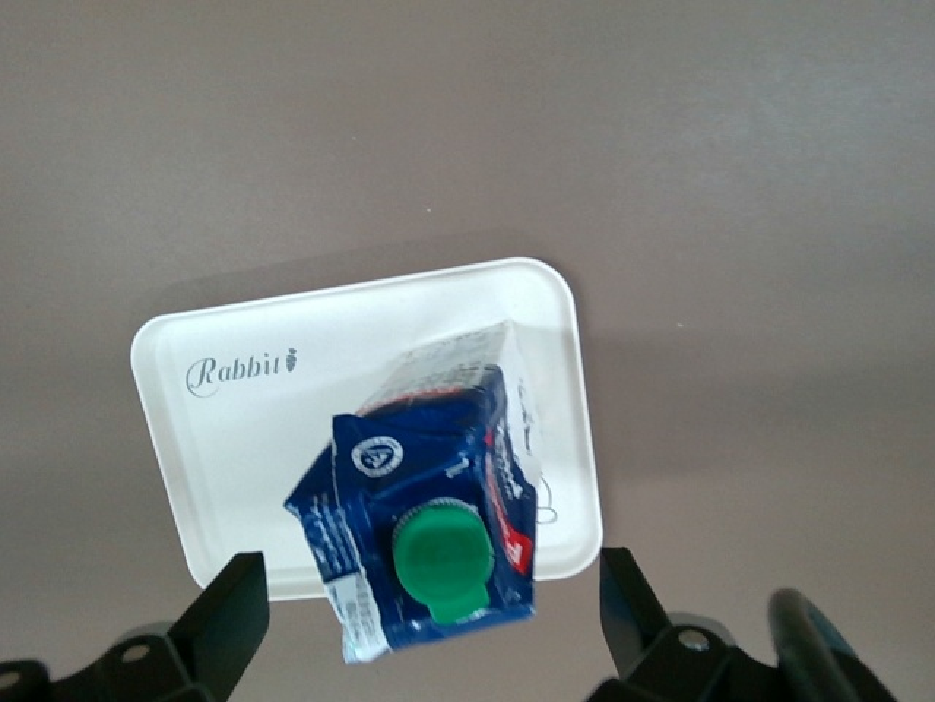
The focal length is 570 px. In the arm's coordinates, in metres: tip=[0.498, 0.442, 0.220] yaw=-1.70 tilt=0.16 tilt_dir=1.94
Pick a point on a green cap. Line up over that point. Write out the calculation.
Green cap: at (440, 562)
Where the gripper would land: (442, 536)
Offset right in the picture ≈ 0.000 m
Offset up in the picture ≈ -0.008 m
Picture right, in the arm's axes = (cos(yaw), sin(yaw)) = (cos(-1.70), sin(-1.70)) = (-0.129, -0.992)
Picture up, in the arm's axes = (-sin(yaw), cos(yaw)) = (0.992, -0.129)
Move = offset right * picture right + offset up * picture up = 0.000 * (-0.129, -0.992) + (-0.008) * (0.992, -0.129) = (-0.008, 0.001) m
Goal = tip + move = (0.498, 0.442) + (-0.008, 0.001) = (0.490, 0.443) m
Distance to move = sqrt((-0.008)^2 + 0.001^2) = 0.008 m
Lined up already (within 0.02 m)? 0.008 < 0.02, so yes
